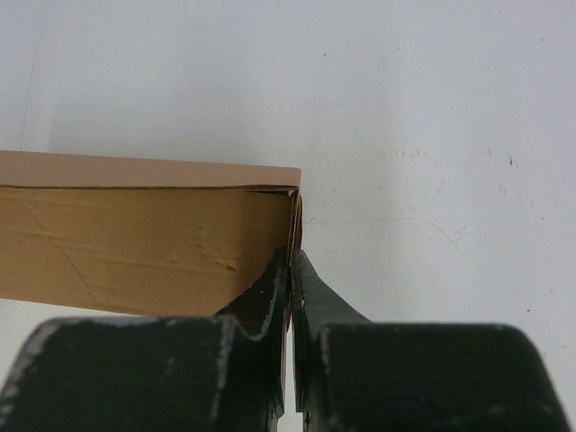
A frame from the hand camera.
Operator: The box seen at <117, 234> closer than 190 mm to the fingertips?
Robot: Yes.
